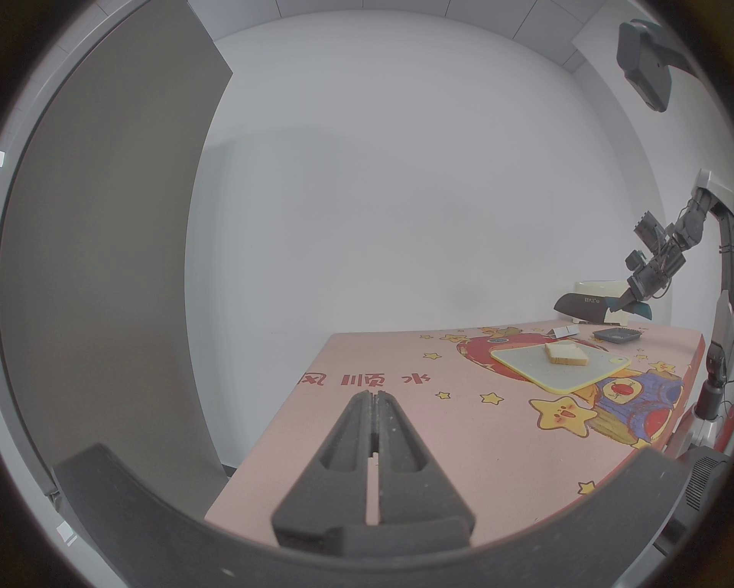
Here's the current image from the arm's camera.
- what depth is the surface at [535, 410] at
Options: 36.8 centimetres | 17.3 centimetres | 8.1 centimetres | 78.5 centimetres
- 17.3 centimetres
- Can you see whether the surface at [413, 172] or the surface at [510, 416] is farther from the camera?
Options: the surface at [510, 416] | the surface at [413, 172]
- the surface at [413, 172]
- Which has more distance from the camera: the surface at [465, 373] or the surface at [449, 267]?
Options: the surface at [449, 267] | the surface at [465, 373]
- the surface at [449, 267]
- What's the distance between the surface at [510, 416] and the surface at [213, 275]?
Options: 160.5 centimetres | 86.2 centimetres | 298.8 centimetres
- 86.2 centimetres
- What distance is the surface at [213, 275] from the camera at?
Options: 60.4 centimetres | 249.3 centimetres | 122.7 centimetres | 29.8 centimetres
- 60.4 centimetres
- How much distance separates the camera from the surface at [542, 286]?
Options: 65.8 centimetres | 144.5 centimetres
- 65.8 centimetres
